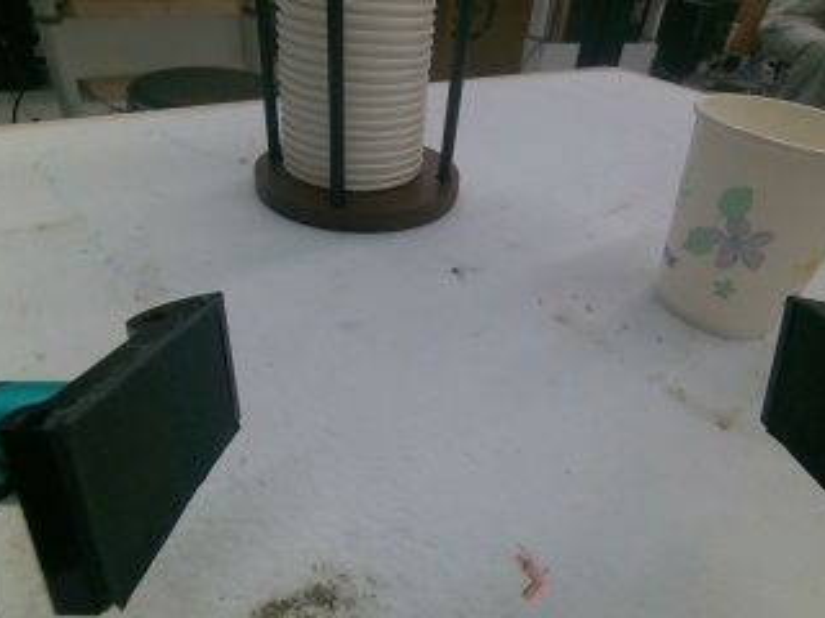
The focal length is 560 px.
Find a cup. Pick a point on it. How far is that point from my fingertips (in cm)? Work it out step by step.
Where the fingertips would meet: at (499, 340), depth ≈ 11.2 cm
Cup: at (787, 166), depth ≈ 18.2 cm
Forward = object depth - fingertip depth = 18.2 - 11.2 = 7.0 cm
Right of the fingertips ≈ 10.1 cm
Down from the fingertips ≈ -5.3 cm
Total distance = sqrt(forward^2 + right^2 + down^2) = sqrt(7.0^2 + 10.1^2 + (-5.3)^2) = 13.4 cm
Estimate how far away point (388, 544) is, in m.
0.13
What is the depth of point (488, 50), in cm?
243.6
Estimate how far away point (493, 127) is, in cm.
42.9
